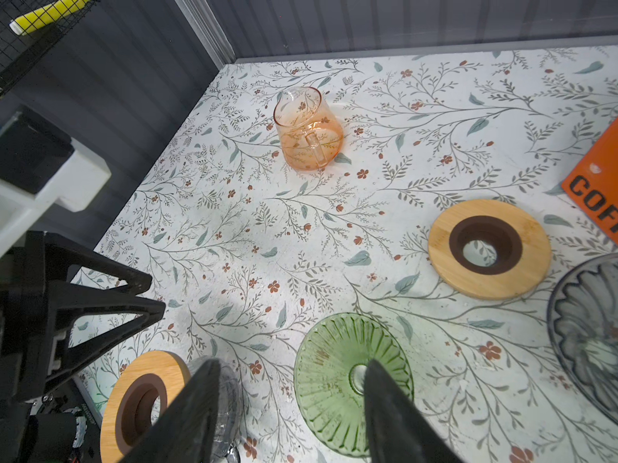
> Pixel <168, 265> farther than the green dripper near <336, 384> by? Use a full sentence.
The additional distance from the camera to pixel <168, 265>, beyond the green dripper near <336, 384>, is 0.191 metres.
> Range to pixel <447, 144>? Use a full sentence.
Relative to the camera, pixel <447, 144> sits at a depth of 0.362 metres.
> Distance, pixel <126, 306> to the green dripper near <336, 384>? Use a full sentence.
Pixel <126, 306> and the green dripper near <336, 384> are 0.197 metres apart.
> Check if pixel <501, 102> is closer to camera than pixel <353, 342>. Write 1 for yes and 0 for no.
0
